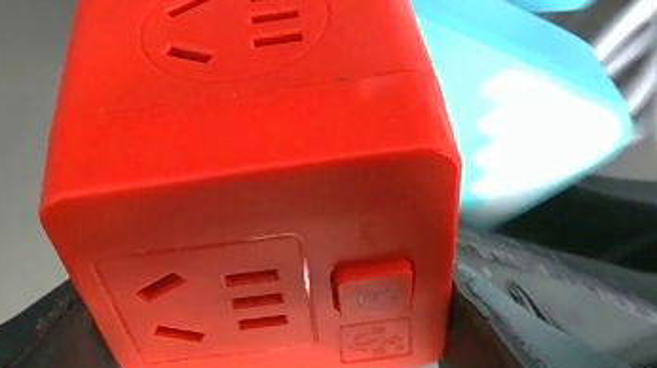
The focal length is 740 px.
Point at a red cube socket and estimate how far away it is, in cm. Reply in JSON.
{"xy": [249, 209], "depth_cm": 10.3}
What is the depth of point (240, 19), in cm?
11.6
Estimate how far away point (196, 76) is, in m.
0.11
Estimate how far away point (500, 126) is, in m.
0.19
